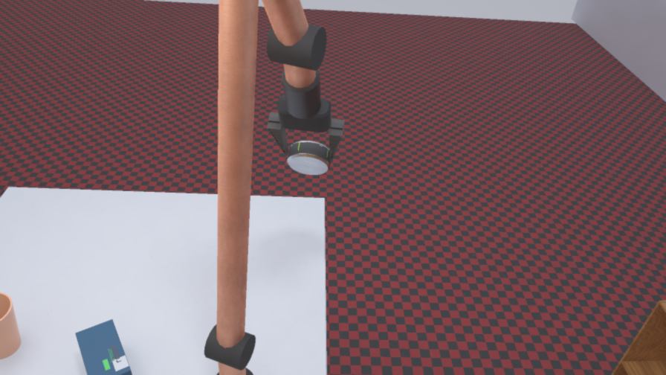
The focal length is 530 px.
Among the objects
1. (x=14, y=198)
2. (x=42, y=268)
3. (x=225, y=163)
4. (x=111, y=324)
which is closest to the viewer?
(x=225, y=163)

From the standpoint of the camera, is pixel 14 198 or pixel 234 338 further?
pixel 14 198

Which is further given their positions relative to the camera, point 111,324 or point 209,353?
point 111,324

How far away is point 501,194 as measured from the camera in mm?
2849

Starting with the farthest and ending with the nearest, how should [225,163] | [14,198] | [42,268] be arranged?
[14,198] → [42,268] → [225,163]

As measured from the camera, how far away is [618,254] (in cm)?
253.2

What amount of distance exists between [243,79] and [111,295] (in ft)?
2.351

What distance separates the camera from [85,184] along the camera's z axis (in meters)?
2.705

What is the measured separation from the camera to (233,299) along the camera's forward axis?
0.817 m

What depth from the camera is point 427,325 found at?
6.979 ft

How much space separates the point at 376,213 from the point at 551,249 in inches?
33.16

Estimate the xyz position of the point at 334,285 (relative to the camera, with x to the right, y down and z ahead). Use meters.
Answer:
(0.008, 0.415, 2.266)

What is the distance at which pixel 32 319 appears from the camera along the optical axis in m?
1.085

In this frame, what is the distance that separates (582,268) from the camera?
2.440 m

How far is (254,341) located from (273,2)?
55.3cm

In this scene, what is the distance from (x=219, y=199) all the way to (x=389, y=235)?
185.9 cm

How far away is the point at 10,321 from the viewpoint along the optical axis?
38.58 inches

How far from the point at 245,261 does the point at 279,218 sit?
0.582 m

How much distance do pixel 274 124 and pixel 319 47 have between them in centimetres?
23.2

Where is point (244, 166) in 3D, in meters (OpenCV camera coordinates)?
(-0.118, -0.028, 0.710)

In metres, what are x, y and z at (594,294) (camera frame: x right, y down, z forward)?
(1.133, 0.463, 2.317)

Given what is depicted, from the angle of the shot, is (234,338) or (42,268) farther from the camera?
(42,268)

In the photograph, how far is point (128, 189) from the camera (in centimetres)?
269.3
